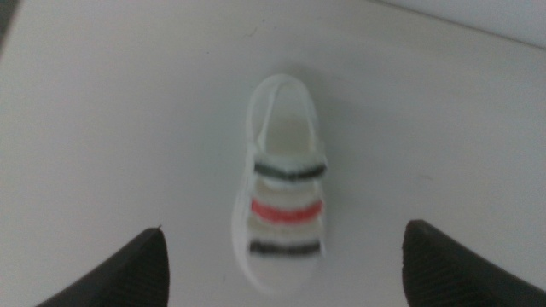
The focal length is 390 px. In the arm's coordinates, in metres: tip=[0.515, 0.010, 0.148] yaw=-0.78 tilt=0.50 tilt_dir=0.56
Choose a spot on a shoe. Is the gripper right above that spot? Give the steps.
Shoe: at (277, 221)
Spot straight below the gripper: (258, 221)
Gap right in the image: about 0.013 m
Gap up in the image: about 0.000 m
Image right, in the arm's axes = (cos(yaw), sin(yaw)) = (cos(-0.78), sin(-0.78)) = (0.711, -0.703)
Image up, in the arm's axes = (-sin(yaw), cos(yaw)) = (0.703, 0.711)
Move = gap right * image right + gap up * image up = 0.013 * (0.711, -0.703) + 0.000 * (0.703, 0.711) = (0.009, -0.009) m
Goal = tip + move = (0.515, 0.010) + (0.009, -0.009) = (0.524, 0.001) m
Length of the move = sqrt(0.009^2 + (-0.009)^2) = 0.013 m
Lined up (within 0.02 m)? 0.013 < 0.02, so yes
